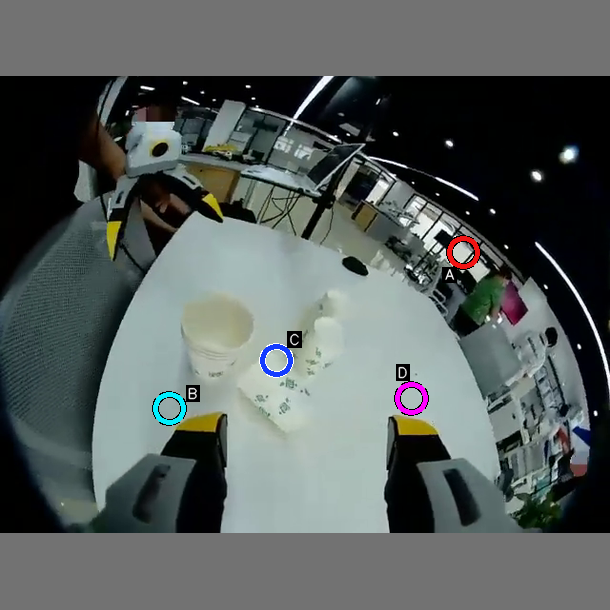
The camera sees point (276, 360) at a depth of two hundred eighteen millimetres.
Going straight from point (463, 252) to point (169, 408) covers five thousand three hundred twenty-one millimetres.
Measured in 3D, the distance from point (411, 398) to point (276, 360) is three hundred forty-seven millimetres.
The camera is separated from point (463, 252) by three thousand four hundred twenty-nine millimetres.
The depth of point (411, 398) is three hundred eighty-seven millimetres.
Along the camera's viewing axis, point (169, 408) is one hundred seventy-six millimetres out.
